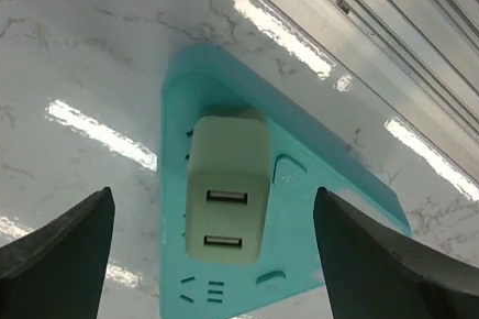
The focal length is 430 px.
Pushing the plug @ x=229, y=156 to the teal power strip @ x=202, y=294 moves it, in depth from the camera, farther
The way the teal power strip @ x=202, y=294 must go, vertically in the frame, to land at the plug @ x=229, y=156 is up.
